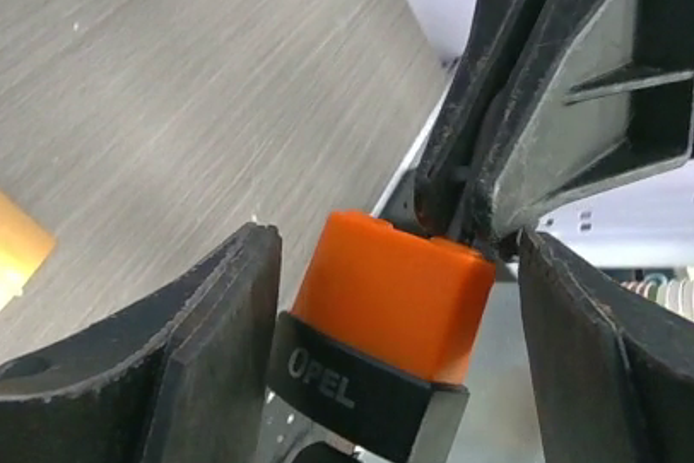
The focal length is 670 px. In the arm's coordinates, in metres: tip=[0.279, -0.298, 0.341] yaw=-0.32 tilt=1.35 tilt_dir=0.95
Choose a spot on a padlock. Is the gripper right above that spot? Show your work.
Padlock: pixel (373, 345)
Spot straight below the gripper: (400, 235)
Gap right in the picture ≈ -0.014 m
Gap up in the picture ≈ -0.024 m
Picture right, in the arm's axes = (cos(yaw), sin(yaw)) = (cos(-0.32), sin(-0.32)) = (0.949, -0.315)
Picture up, in the arm's axes = (-sin(yaw), cos(yaw)) = (0.315, 0.949)
Move = gap right · picture right + gap up · picture up = -0.014 · (0.949, -0.315) + (-0.024) · (0.315, 0.949) = (-0.021, -0.018) m
Goal = tip + move = (0.279, -0.298) + (-0.021, -0.018) = (0.258, -0.316) m
Distance to move = √((-0.021)² + (-0.018)²) = 0.028 m
Lined up (within 0.02 m)? 0.028 ≥ 0.02, so no
